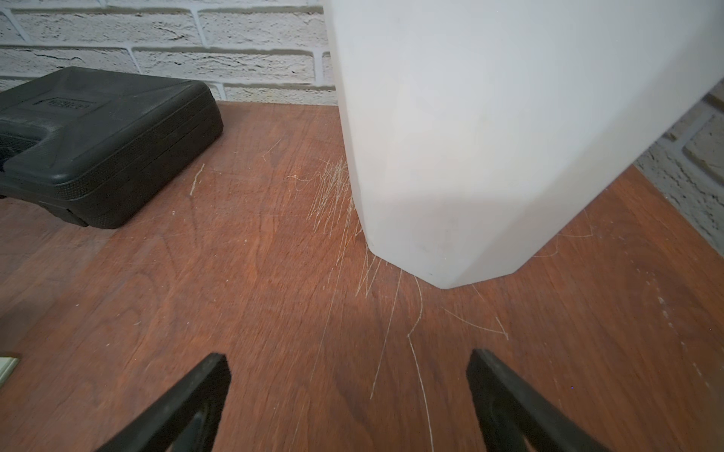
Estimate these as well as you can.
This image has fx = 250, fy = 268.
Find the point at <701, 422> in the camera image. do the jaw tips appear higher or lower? The jaw tips are higher in the camera image.
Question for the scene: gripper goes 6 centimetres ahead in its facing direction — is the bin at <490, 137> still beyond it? no
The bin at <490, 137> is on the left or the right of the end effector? Right for the bin at <490, 137>.
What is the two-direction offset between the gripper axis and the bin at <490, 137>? Move 5.3 centimetres to the right and 7.1 centimetres up.
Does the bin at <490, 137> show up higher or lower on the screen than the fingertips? The bin at <490, 137> is higher in the photo.
